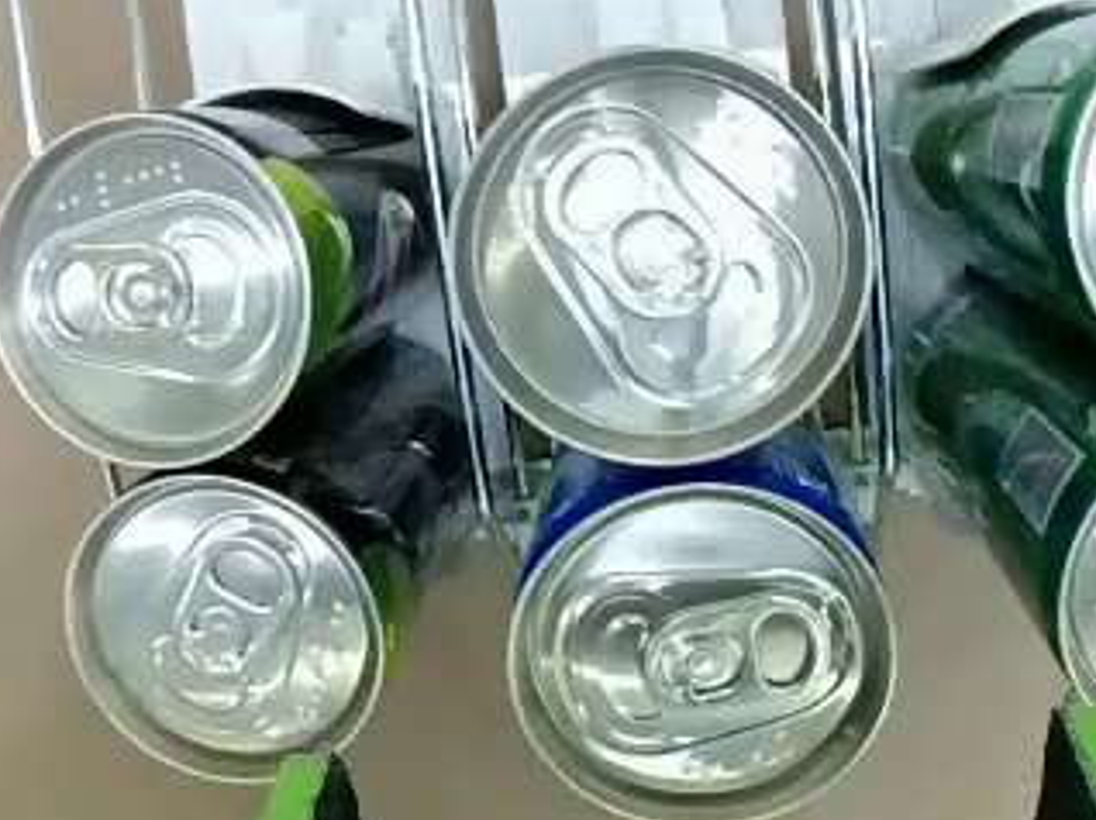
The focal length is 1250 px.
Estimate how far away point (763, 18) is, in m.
0.27
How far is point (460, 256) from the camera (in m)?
0.15
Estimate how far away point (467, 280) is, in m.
0.15
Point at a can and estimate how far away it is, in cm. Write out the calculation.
Pixel: (663, 249)
Opposite edges: (449, 256), (870, 256)
Apparent size = 870 − 449 = 421 px
True size ≈ 5.0 cm
Distance from the camera = focal length × true size / apparent size = 1250 × 5.0 / 421 = 14.8 cm
